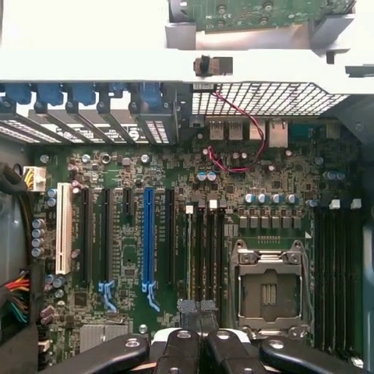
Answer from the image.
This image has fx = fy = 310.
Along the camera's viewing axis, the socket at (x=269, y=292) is 295 millimetres out.
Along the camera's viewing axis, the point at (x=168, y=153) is 304 millimetres out.
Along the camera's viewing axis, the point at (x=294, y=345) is 87 millimetres out.
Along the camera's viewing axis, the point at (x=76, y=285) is 297 millimetres out.
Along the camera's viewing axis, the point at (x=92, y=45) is 323 millimetres out.
